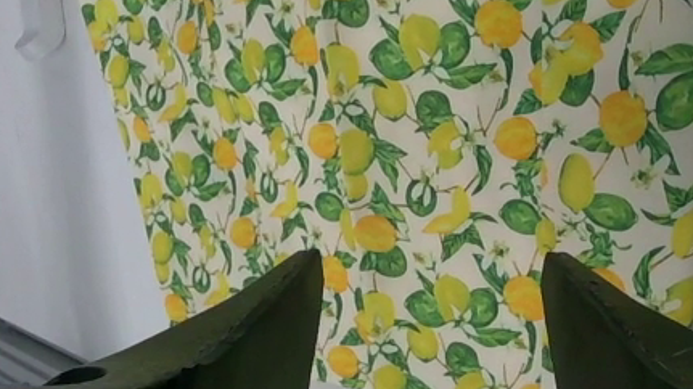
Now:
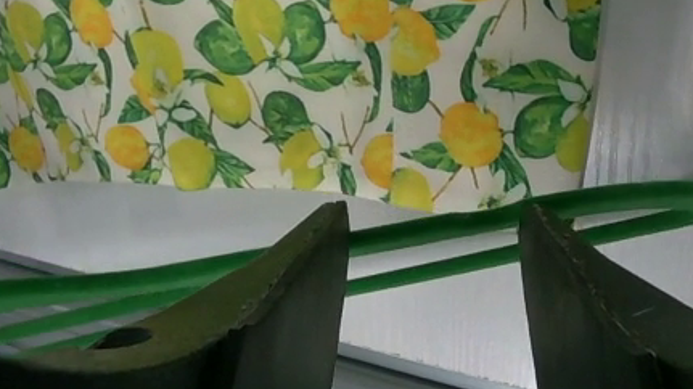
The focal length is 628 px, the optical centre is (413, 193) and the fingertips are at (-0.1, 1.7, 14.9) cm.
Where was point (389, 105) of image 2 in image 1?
[539, 365]
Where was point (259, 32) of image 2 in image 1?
[451, 303]
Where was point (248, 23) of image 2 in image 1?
[444, 295]
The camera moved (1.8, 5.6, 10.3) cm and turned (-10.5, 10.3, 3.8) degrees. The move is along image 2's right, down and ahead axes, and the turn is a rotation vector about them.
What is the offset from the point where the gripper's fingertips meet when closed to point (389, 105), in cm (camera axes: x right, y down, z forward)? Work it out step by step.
Match in image 1: (539, 365)
Lens distortion: small
With the camera's turn undone = (539, 365) rotated by (10.5, -10.3, -3.8) degrees = (429, 239)
Parallax in y = 239 - 105 = 134 px
Pixels from centre = 239 - 193 = 46 px
Depth = (focal length × move down - pixels from centre × move ahead) / parallax = (628 × 5.6 - 46 × 10.3) / 134 = (3516.8 - 473.8) / 134 = 3043 / 134 = 22.7 cm
Right of the camera = (x - centre x) × depth / focal length = (389 - 413) × 22.7 / 628 = -0.9 cm
Down from the camera = (y - centre y) × depth / focal length = (105 - 193) × 22.7 / 628 = -3.2 cm
Offset = (right, down, depth) - fingertips = (-0.9, -3.2, 22.7) - (-0.1, 1.7, 14.9) = (-0.8, -4.9, 7.8) cm
Between the fingers? no
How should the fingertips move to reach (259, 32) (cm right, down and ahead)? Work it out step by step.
Match in image 1: (451, 303)
Lens distortion: small
With the camera's turn undone = (451, 303) rotated by (10.5, -10.3, -3.8) degrees = (341, 188)
Parallax in y = 188 - 32 = 156 px
Pixels from centre = 188 - 193 = -5 px
Depth = (focal length × move down - pixels from centre × move ahead) / parallax = (628 × 5.6 - (-5) × 10.3) / 156 = (3516.8 - (-51.5)) / 156 = 3568.3 / 156 = 22.9 cm
Right of the camera = (x - centre x) × depth / focal length = (259 - 413) × 22.9 / 628 = -5.6 cm
Down from the camera = (y - centre y) × depth / focal length = (32 - 193) × 22.9 / 628 = -5.9 cm
Offset = (right, down, depth) - fingertips = (-5.6, -5.9, 22.9) - (-0.1, 1.7, 14.9) = (-5.5, -7.6, 8.0) cm
Between the fingers? no
